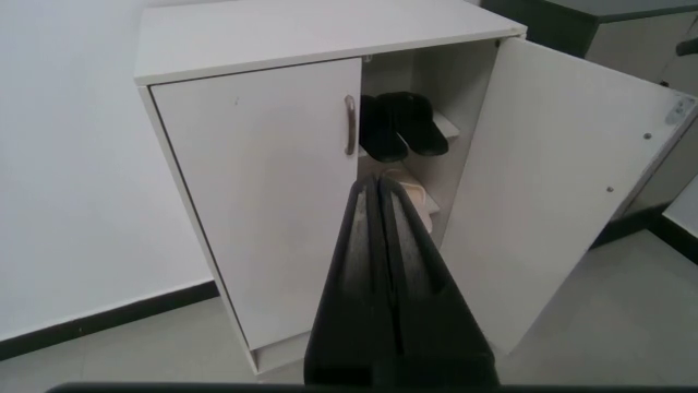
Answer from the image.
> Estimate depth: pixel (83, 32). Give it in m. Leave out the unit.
0.575
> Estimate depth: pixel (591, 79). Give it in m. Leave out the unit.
0.472
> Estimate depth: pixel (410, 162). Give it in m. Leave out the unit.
0.923
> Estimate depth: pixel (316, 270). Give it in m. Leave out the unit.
0.712
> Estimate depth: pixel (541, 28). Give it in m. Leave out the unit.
0.676
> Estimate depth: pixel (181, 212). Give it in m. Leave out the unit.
0.844
